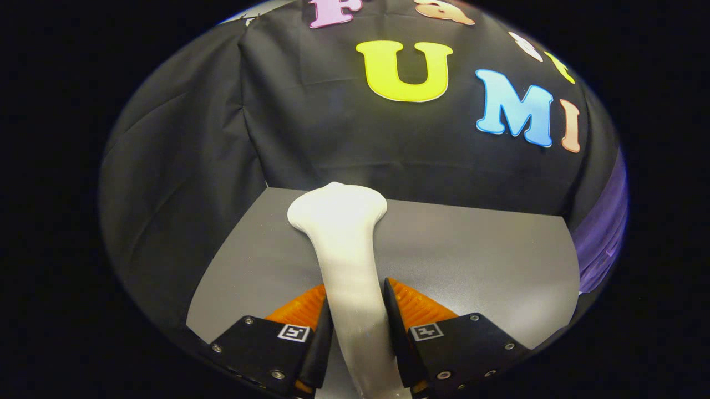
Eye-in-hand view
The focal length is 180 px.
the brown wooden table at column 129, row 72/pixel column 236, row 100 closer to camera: Not in this picture
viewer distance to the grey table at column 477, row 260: 0.18 m
